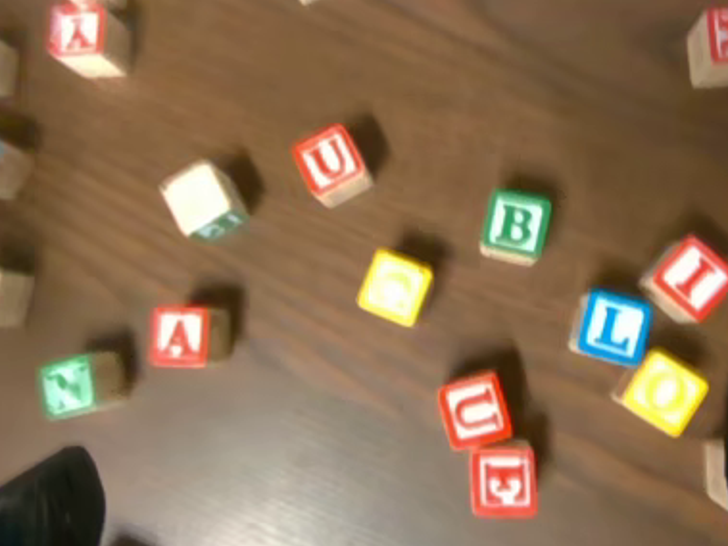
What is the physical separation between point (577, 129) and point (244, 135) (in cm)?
18.9

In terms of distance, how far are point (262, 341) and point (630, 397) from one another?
0.194m

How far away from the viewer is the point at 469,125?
1.128ft

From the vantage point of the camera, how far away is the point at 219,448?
0.352 meters

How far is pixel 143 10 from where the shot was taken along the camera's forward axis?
1.254 ft

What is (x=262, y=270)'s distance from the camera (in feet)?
1.168

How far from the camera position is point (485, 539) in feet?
1.065

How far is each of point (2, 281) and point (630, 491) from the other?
358 millimetres

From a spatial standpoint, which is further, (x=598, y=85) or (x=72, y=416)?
(x=72, y=416)

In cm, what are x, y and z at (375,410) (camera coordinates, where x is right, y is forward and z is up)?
(0.7, 33.9, -7.4)

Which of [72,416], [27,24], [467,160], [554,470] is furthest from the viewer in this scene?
[27,24]

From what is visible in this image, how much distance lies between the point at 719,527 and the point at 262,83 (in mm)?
343

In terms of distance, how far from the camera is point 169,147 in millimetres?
372

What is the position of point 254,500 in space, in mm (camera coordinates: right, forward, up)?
(-59, 346, -123)

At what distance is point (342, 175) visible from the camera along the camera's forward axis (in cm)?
32.3

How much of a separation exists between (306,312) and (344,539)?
122 mm

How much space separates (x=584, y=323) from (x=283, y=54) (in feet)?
0.747

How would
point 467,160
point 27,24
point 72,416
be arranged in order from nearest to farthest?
1. point 467,160
2. point 72,416
3. point 27,24

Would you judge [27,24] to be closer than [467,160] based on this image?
No

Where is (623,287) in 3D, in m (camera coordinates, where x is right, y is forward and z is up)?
(0.137, 0.323, -0.008)

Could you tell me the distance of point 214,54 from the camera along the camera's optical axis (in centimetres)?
37.2

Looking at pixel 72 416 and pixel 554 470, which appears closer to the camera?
pixel 554 470

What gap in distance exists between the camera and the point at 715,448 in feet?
0.983
